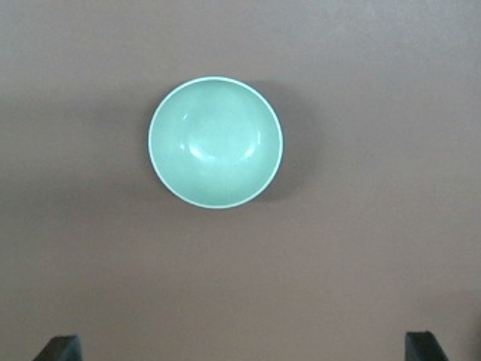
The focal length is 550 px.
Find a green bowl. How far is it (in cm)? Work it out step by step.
Pixel: (214, 128)
Endpoints: (149, 142), (282, 142)
Apparent size = 282 - 149 = 133 px
True size ≈ 13.5 cm
Distance from the camera = focal length · true size / apparent size = 550 · 13.5 / 133 = 55.8 cm
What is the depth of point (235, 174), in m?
0.589
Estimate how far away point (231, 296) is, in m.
0.639
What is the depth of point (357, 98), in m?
0.593
